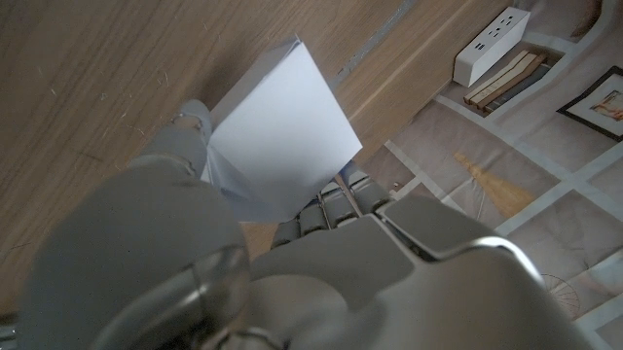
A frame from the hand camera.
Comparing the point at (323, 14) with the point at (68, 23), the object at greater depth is the point at (323, 14).
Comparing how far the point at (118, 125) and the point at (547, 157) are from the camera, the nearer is the point at (118, 125).
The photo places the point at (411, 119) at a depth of 56 centimetres.
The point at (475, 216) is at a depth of 42 centimetres.
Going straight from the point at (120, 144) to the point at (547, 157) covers 67 centimetres.
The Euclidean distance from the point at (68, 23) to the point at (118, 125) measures 9 centimetres.
